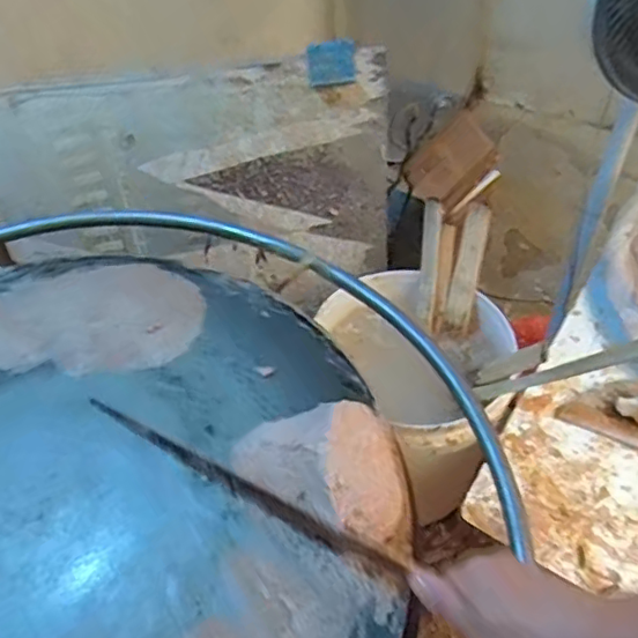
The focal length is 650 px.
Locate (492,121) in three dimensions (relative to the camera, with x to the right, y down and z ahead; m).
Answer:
(0.662, -0.750, 2.461)

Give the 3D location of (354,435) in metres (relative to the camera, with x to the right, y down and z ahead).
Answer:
(0.029, 0.094, 0.525)

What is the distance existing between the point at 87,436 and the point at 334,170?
59.5cm

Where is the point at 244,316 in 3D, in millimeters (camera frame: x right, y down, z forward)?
(-79, -3, 688)

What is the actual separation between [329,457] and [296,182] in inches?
24.40

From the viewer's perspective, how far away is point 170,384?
2.066 ft

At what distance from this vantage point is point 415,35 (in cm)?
196.7

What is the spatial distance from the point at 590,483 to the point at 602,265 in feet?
1.18

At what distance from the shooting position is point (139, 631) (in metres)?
0.48

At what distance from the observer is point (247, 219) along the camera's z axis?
3.402 ft

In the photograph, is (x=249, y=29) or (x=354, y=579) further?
(x=249, y=29)

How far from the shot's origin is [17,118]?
0.87 meters

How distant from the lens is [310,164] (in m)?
1.01

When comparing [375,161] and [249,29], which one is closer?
[375,161]

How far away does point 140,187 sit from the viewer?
3.188 feet

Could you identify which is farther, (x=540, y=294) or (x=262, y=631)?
(x=540, y=294)

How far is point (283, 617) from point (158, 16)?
3.517 feet

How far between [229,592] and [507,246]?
1.72 m

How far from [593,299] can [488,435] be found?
0.43 meters

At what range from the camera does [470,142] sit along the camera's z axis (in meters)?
1.49

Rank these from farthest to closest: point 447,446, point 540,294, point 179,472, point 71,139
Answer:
point 540,294, point 71,139, point 447,446, point 179,472

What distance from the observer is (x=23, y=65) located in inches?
36.96

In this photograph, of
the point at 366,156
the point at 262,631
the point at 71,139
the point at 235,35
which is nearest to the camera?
the point at 262,631
